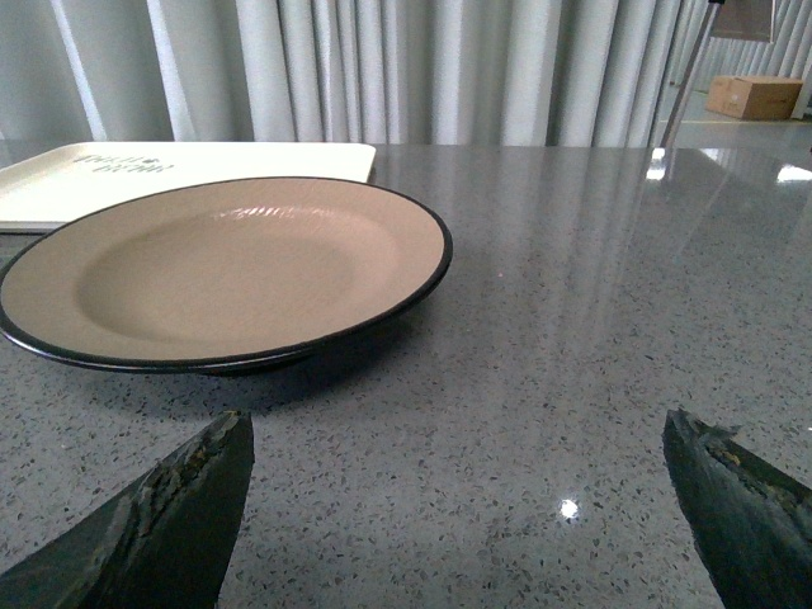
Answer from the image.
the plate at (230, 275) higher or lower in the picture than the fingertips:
higher
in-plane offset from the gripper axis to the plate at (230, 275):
4.5 inches to the left; 2.5 inches down
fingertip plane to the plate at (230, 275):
7.6 inches
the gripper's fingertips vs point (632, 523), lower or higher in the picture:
higher
